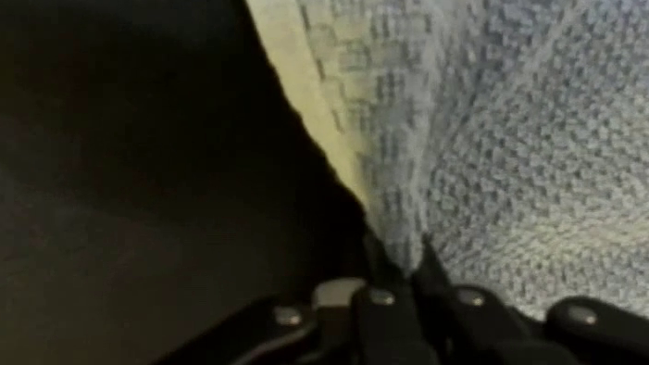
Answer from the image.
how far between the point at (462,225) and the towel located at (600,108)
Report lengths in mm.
48 millimetres.
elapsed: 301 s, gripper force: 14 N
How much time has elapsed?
301 seconds have elapsed.
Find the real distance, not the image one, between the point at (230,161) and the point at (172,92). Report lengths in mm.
23 millimetres.
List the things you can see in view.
textured cloth, dark surface, black gripper
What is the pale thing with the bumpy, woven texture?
It looks like a cloth, such as a towel.
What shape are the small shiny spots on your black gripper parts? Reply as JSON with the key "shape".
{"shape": "round"}
